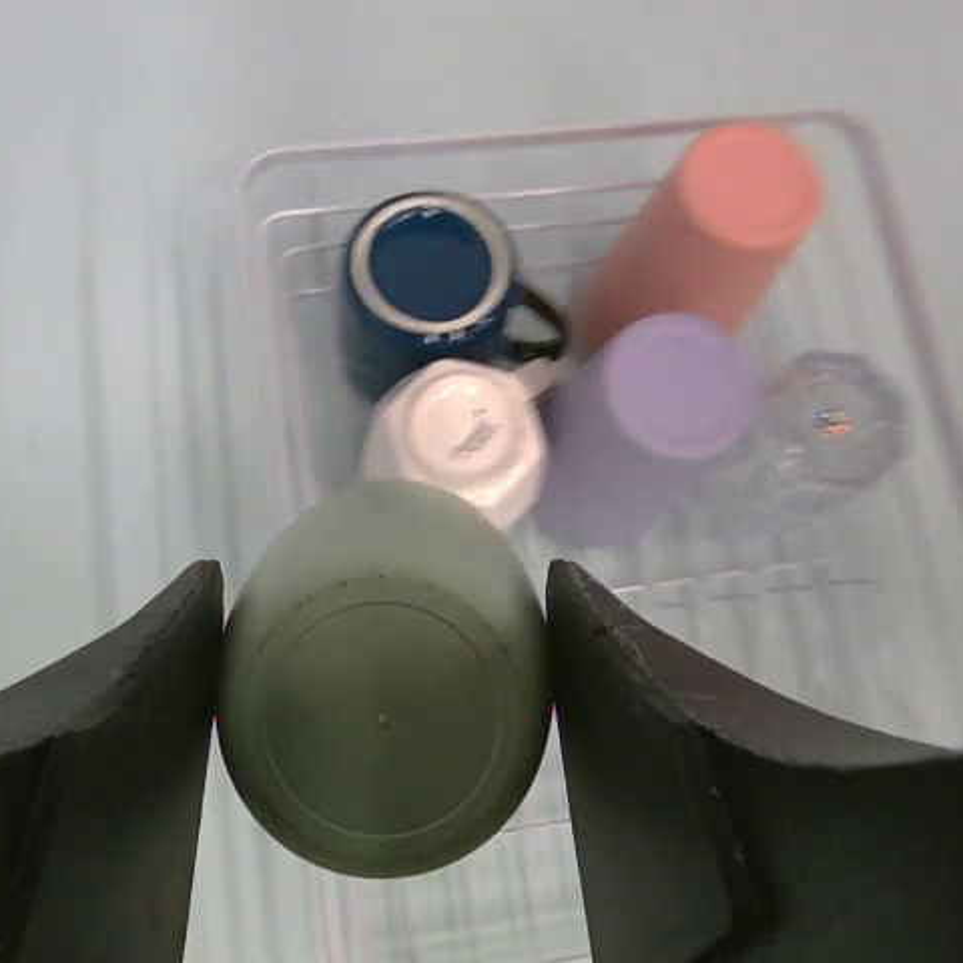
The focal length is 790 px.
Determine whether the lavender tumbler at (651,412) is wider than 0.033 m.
Yes
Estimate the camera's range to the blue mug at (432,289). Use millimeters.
Approx. 358 mm
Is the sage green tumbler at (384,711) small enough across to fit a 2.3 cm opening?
No
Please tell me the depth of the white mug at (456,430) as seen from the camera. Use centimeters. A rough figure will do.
Approx. 31 cm
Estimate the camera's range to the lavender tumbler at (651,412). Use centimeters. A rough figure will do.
Approx. 30 cm
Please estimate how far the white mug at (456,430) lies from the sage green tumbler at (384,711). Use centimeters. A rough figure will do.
Approx. 20 cm
